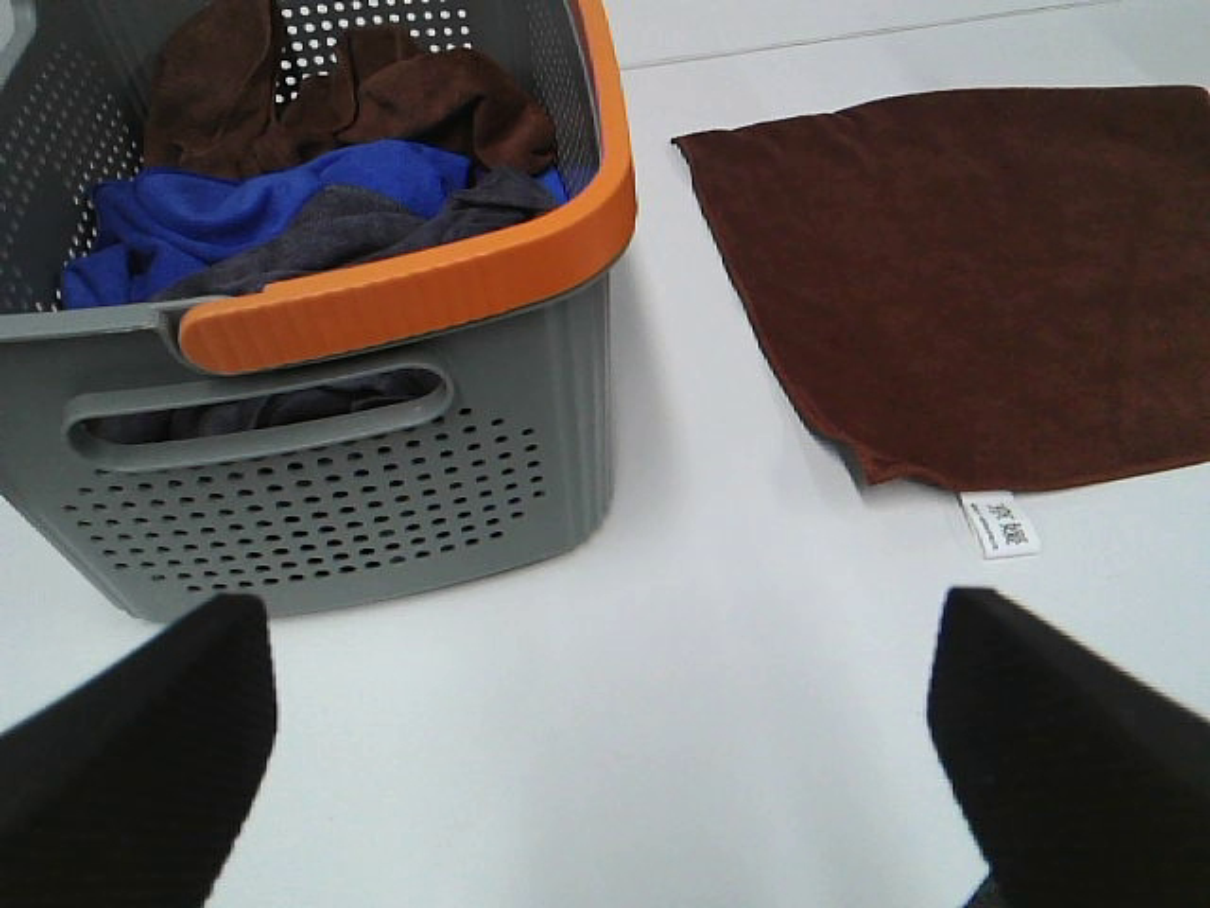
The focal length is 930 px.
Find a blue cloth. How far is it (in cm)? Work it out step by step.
Pixel: (171, 222)
Edge pixels: (94, 249), (439, 149)
Span in the image = sqrt((439 - 94)**2 + (249 - 149)**2) = 359 px
True span ~ 18.2 cm
Depth = focal length * true span / span in the image = 930 * 18.2 / 359 = 47.1 cm
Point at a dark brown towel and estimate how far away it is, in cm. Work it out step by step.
Pixel: (216, 123)
Edge pixels: (154, 88), (518, 88)
Span in the image = 518 - 154 = 364 px
True span ~ 20.4 cm
Depth = focal length * true span / span in the image = 930 * 20.4 / 364 = 52.1 cm
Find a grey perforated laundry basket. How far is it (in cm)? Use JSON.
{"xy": [467, 481], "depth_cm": 35.5}
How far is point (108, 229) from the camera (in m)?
0.47
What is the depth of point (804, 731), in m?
0.37
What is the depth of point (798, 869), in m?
0.33
